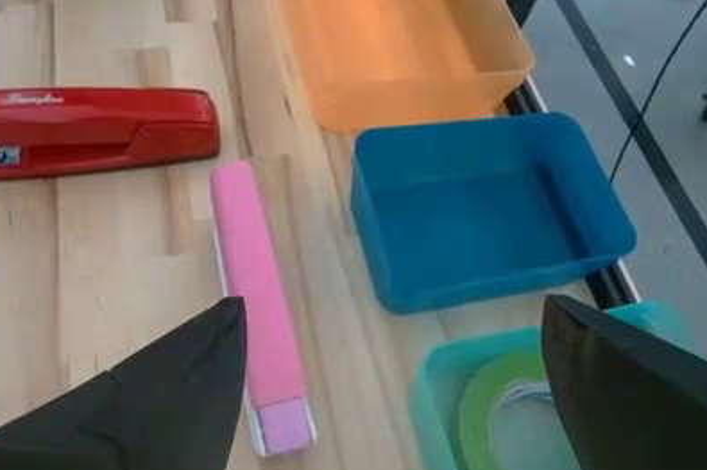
Q1. To make the green tape roll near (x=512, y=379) bump the pink stapler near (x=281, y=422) by a sideways shove, should the shove go leftward or rightward, as the camera sees it?
A1. Leftward.

Q2. If a robot sorting these two by position mixed up its rule and ordered them right-to-left instead of left-to-right, which comes first, the pink stapler or the green tape roll?
A2. The green tape roll.

